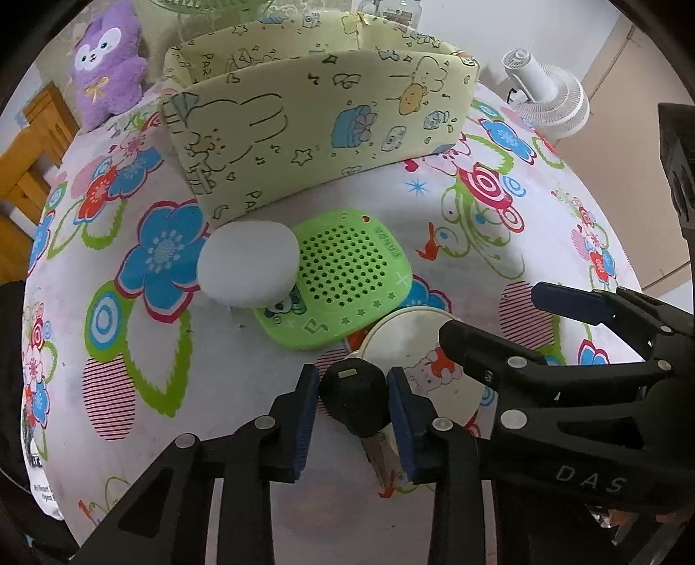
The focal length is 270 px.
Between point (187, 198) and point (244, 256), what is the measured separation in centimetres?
9.7

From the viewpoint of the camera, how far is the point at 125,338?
4.86 inches

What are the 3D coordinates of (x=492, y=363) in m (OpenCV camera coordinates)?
(0.053, 0.022, 0.087)

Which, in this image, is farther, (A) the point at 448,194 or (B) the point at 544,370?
(A) the point at 448,194

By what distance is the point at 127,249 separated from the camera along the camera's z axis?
0.465ft

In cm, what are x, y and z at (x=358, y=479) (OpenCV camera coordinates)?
(0.4, 9.2, 11.8)

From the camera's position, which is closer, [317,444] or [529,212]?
[317,444]

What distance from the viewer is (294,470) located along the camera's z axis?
62 millimetres

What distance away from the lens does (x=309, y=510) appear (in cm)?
10.9

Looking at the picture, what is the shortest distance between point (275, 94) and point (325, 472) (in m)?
0.18

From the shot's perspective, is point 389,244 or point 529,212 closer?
point 389,244

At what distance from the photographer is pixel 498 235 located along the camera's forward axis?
0.589ft

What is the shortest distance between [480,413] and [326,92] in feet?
0.63

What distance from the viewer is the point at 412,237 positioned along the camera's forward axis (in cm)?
16.7

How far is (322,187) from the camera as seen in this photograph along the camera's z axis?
17.2 cm

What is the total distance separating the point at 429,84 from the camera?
11.7cm

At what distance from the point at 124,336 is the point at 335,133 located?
17.9cm

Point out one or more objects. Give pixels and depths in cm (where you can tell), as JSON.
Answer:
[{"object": "car key", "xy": [354, 398], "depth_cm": 11.1}, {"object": "white round puff", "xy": [247, 263], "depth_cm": 12.1}, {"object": "purple plush", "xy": [108, 65]}, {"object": "round cream compact", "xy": [408, 343], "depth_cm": 13.5}, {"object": "pale yellow cartoon-print fabric box", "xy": [313, 117], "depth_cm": 11.1}, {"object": "green perforated case", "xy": [342, 278], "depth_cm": 14.3}]
